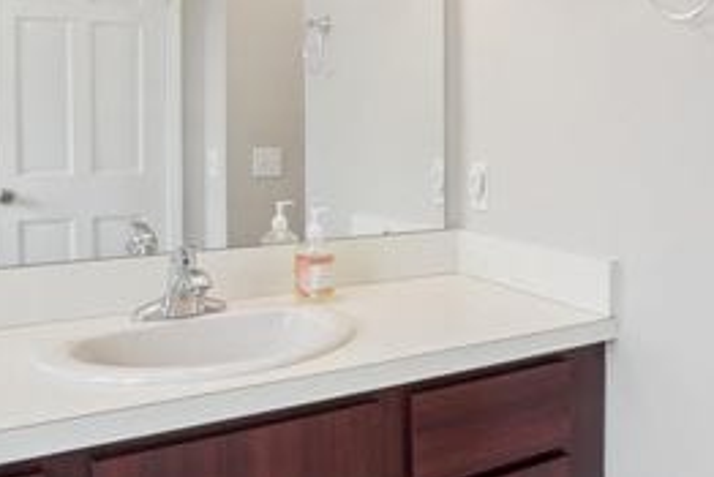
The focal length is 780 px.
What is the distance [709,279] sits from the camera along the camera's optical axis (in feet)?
4.35

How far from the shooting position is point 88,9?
67.1 inches

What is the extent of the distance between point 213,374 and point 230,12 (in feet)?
2.92

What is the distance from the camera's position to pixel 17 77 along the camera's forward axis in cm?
167

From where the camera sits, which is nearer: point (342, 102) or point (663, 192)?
point (663, 192)

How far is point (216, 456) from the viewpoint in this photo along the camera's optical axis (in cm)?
128

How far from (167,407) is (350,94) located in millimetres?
958

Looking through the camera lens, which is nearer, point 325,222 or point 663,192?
point 663,192

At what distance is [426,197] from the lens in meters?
2.03

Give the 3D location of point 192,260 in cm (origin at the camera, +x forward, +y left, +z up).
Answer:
(172, 32, -3)

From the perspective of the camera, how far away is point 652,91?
140 centimetres

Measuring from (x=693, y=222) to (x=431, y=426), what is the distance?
1.95 ft

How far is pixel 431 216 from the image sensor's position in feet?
6.68

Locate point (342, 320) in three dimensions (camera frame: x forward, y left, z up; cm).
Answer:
(159, 2, -15)

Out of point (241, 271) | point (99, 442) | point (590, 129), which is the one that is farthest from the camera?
point (241, 271)

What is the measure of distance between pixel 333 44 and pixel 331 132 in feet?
0.70

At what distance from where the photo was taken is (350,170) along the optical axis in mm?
1966

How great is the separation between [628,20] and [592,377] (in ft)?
2.40

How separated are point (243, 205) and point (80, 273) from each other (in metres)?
0.35

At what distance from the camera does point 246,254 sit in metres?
1.86

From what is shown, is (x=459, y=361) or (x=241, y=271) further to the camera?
(x=241, y=271)

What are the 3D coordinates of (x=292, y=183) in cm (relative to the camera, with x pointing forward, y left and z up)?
(190, 14, 14)

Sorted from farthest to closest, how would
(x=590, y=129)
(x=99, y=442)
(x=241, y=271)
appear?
(x=241, y=271) > (x=590, y=129) > (x=99, y=442)
